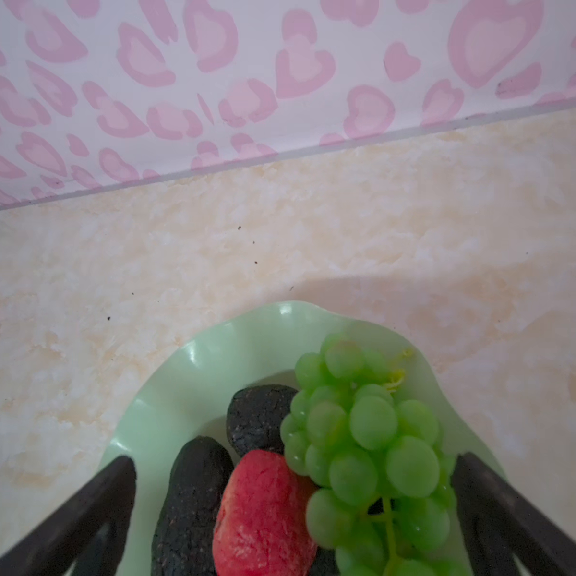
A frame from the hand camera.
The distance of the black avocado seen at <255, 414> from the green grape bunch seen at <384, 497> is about 0.095 meters.
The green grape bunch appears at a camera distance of 0.126 meters.
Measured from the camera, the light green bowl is 0.224 meters away.
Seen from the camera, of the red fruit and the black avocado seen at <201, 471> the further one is the black avocado.
